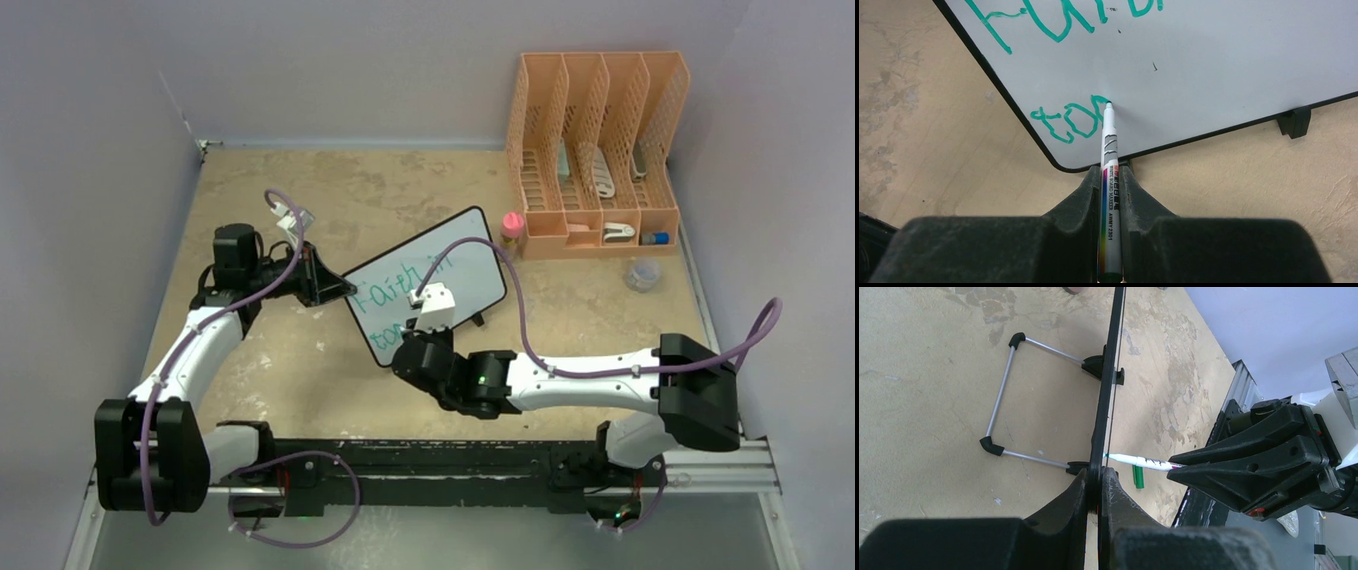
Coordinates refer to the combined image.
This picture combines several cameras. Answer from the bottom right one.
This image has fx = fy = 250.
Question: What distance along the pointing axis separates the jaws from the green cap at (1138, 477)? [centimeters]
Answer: 12.5 cm

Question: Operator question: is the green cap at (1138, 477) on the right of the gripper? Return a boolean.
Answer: True

